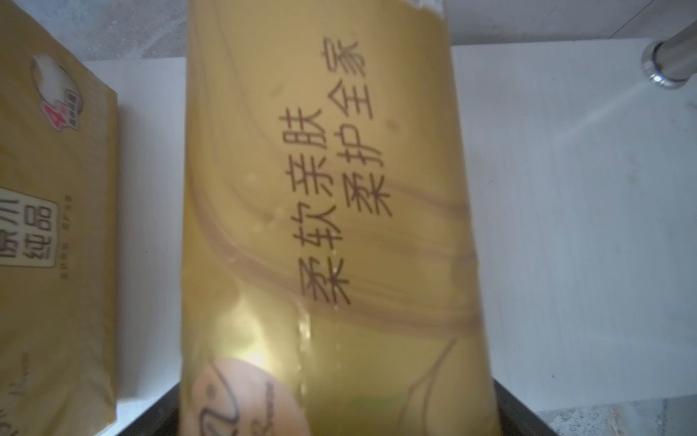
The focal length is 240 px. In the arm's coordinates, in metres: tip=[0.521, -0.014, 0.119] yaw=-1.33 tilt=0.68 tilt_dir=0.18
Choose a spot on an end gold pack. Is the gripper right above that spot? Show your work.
End gold pack: at (337, 123)
Where the gripper would land: (337, 348)
Gap right in the image ≈ -0.004 m
Gap up in the image ≈ 0.064 m
Image right, in the arm's axes = (cos(yaw), sin(yaw)) = (cos(-1.33), sin(-1.33)) = (0.238, -0.971)
Image up, in the arm's axes = (-sin(yaw), cos(yaw)) = (0.971, 0.238)
Move = gap right × image right + gap up × image up = -0.004 × (0.238, -0.971) + 0.064 × (0.971, 0.238) = (0.061, 0.019) m
Goal = tip + move = (0.521, -0.014) + (0.061, 0.019) = (0.582, 0.005) m
Length of the move = √(0.061² + 0.019²) = 0.064 m
Lined up (within 0.02 m)? 0.064 ≥ 0.02, so no
